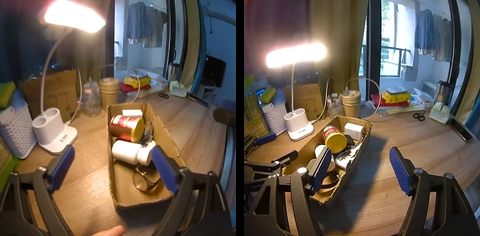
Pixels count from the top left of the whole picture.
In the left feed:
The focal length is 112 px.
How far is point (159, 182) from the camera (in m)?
0.181
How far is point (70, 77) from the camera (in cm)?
28.3
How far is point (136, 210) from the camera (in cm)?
14.2
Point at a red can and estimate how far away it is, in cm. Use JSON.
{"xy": [125, 128], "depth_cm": 22.1}
